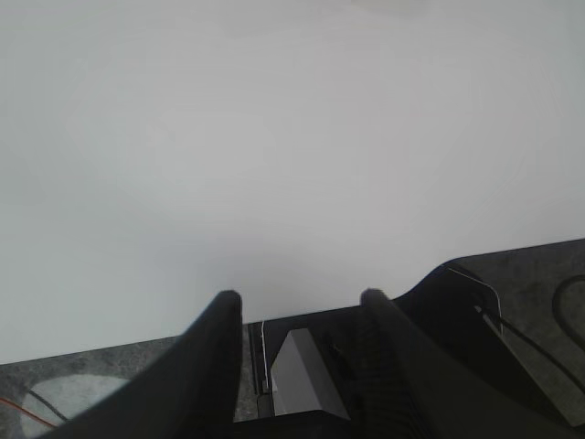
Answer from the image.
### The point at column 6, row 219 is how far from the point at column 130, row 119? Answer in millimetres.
~108 millimetres

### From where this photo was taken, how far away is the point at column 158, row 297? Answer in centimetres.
~32.4 centimetres

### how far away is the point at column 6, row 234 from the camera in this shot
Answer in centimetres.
~31.4 centimetres

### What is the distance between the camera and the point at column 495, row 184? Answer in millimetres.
~359 millimetres

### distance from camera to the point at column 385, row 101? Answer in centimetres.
~35.0 centimetres

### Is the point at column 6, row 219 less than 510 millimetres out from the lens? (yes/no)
yes

